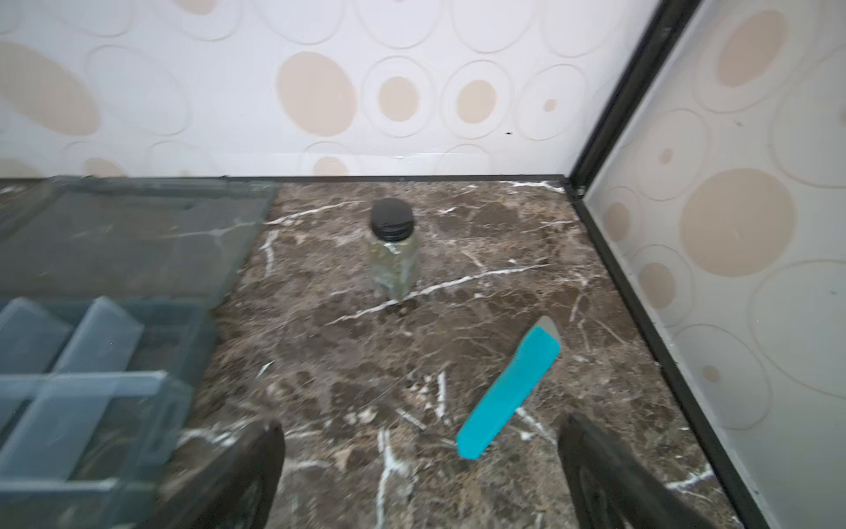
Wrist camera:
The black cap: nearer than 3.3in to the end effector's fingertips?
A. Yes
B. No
B. No
